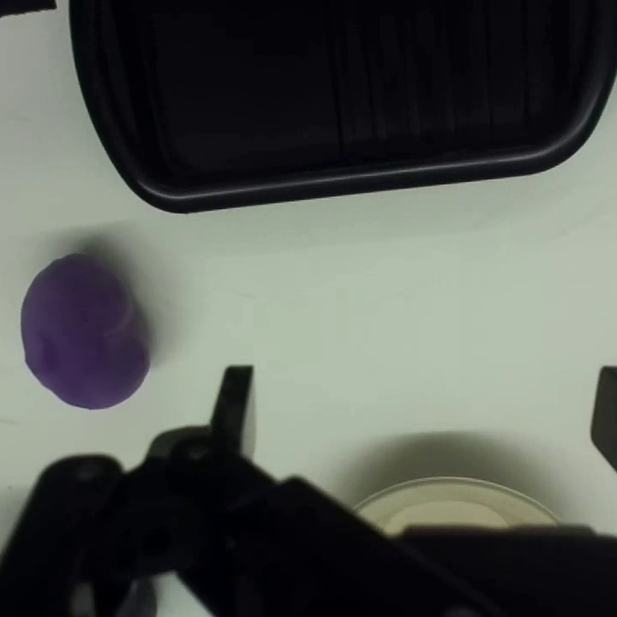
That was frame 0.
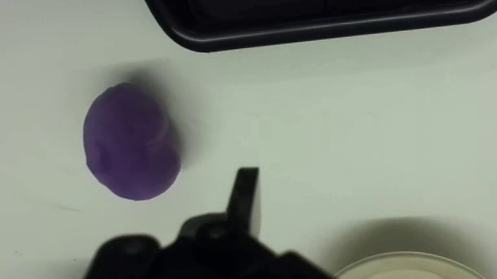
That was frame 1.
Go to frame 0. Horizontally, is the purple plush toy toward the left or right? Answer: left
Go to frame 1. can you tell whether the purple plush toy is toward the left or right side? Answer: left
